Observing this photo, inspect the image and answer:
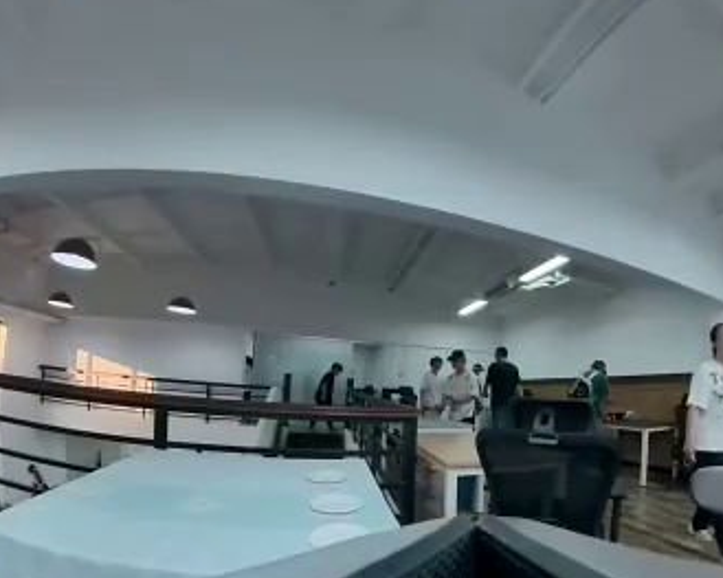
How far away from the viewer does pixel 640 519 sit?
5.480ft

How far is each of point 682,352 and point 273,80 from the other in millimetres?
4893

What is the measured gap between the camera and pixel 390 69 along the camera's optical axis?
2202 mm

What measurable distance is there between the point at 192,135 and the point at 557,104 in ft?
8.689

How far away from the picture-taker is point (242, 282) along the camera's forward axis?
6436 millimetres

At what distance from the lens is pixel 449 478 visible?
1404mm

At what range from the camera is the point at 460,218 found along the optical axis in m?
1.946

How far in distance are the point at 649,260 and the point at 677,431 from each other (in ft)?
8.115

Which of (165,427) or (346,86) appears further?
(346,86)

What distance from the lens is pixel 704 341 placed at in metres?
2.452

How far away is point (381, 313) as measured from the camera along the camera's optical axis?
6.372m

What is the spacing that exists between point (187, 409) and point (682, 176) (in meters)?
4.305

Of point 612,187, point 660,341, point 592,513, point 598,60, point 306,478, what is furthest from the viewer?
point 660,341

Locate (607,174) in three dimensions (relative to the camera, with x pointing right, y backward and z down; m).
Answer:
(1.943, -2.233, -1.060)

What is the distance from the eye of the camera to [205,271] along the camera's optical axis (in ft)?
21.241

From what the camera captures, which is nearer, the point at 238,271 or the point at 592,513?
the point at 592,513

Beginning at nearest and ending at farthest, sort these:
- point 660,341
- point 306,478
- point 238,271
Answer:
point 306,478, point 660,341, point 238,271

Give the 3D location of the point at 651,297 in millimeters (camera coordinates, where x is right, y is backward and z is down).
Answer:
(3887, -3398, -45)

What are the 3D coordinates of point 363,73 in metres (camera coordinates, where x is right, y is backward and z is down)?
(-0.056, -2.167, -1.458)

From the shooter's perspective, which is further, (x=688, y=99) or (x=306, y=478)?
(x=688, y=99)

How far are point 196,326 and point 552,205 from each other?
6.175 metres

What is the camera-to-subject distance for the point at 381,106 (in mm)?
2106

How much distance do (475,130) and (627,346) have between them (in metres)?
3.821
